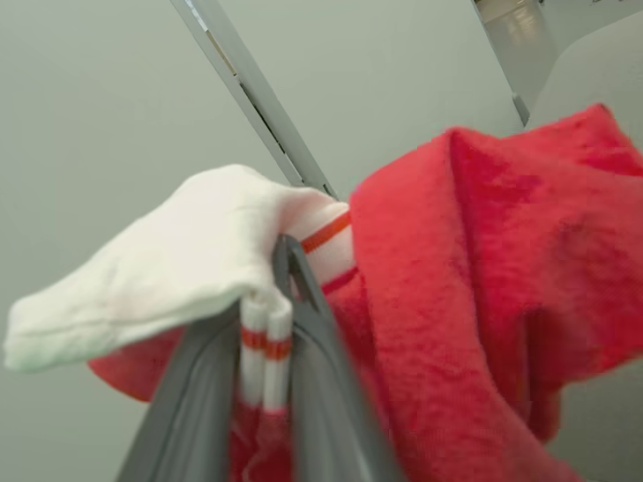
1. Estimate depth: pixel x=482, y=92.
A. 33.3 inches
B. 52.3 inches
B.
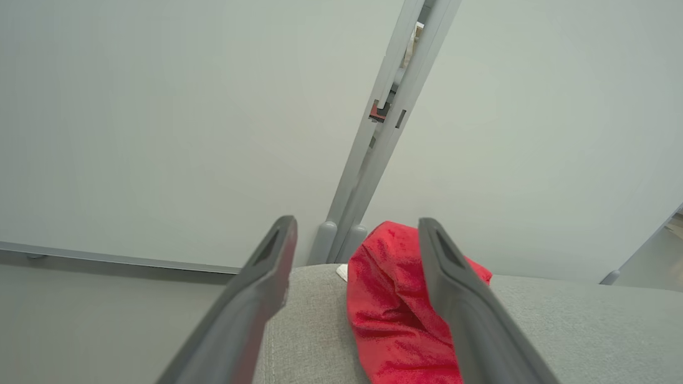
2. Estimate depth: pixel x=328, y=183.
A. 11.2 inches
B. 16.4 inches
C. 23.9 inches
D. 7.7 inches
C.
